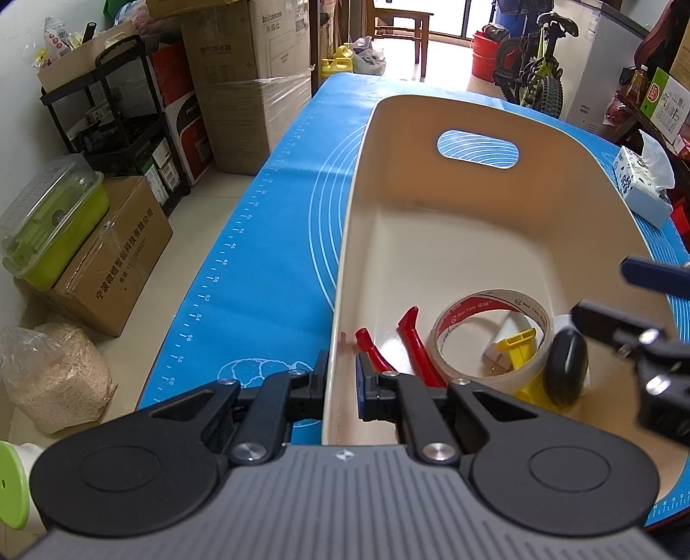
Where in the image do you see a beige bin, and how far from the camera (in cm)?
[574, 203], 23.0 cm

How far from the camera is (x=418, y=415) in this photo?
0.234 ft

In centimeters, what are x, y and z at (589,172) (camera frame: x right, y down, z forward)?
(20.7, -9.3, 20.5)

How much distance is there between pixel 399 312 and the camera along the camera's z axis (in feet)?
0.81

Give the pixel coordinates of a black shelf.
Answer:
[112, 121]

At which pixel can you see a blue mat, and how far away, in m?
(268,241), 0.289 m

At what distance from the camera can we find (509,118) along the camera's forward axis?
23.0cm

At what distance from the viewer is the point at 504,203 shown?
0.948 feet

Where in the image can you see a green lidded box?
[56,224]

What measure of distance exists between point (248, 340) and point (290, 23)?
97.8cm

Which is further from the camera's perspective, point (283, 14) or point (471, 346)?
point (283, 14)

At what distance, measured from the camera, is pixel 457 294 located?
10.14 inches

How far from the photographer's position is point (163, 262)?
2.735ft

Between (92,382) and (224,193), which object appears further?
(224,193)

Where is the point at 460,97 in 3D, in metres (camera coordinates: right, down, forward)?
(0.206, -0.332, 0.485)

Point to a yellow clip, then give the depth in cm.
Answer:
(518, 349), 18.4 cm

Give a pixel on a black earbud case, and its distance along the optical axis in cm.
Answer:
(565,366), 15.2 cm

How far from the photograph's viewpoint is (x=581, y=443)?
50 millimetres

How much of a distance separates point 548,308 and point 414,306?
5.12 inches

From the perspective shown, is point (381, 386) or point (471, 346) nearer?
point (381, 386)

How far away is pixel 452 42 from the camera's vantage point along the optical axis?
221.1cm

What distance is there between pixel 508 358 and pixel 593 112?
60.72 inches

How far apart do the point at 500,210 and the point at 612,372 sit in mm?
194
